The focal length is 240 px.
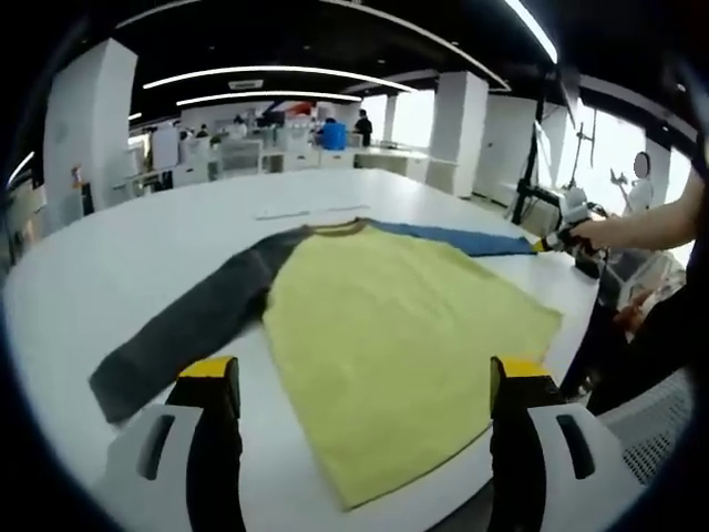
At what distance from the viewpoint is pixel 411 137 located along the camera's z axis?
15.860 ft

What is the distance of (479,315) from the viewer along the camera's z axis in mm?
272

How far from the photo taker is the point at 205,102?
12.812ft

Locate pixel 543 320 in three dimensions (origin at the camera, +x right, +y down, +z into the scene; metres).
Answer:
(0.261, 0.087, 0.261)

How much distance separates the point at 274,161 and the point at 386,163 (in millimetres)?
1488

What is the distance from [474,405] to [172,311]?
35.0cm

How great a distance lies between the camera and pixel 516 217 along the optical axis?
0.82 meters

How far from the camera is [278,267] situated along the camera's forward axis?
12.68 inches

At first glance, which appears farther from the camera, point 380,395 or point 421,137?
point 421,137

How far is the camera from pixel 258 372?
0.18 m

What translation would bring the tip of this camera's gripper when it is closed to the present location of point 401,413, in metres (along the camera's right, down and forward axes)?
(0.033, 0.073, 0.035)

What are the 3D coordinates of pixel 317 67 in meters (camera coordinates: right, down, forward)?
(-0.986, -4.111, 3.649)

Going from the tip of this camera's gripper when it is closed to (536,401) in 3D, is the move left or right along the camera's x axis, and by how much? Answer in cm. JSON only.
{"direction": "right", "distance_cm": 6.9}

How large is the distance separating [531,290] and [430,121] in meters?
5.17

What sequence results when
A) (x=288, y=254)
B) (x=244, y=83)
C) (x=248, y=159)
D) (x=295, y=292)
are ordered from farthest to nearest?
(x=244, y=83) > (x=248, y=159) > (x=288, y=254) > (x=295, y=292)

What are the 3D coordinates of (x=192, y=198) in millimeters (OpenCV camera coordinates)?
(-594, -215, 634)

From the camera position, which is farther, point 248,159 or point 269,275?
point 248,159

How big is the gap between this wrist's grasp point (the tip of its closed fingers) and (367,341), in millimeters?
107

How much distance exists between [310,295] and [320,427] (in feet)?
0.53

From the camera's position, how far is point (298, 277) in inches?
12.01

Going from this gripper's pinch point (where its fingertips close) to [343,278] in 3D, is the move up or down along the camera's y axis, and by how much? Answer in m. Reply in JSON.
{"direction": "up", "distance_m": 0.027}

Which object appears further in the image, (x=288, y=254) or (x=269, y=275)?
(x=288, y=254)

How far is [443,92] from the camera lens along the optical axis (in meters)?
3.34

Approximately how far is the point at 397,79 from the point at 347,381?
576.8 centimetres

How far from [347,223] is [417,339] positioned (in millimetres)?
312

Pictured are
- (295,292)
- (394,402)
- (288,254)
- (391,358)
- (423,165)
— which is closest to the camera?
(394,402)

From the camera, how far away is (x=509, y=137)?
349.8 cm
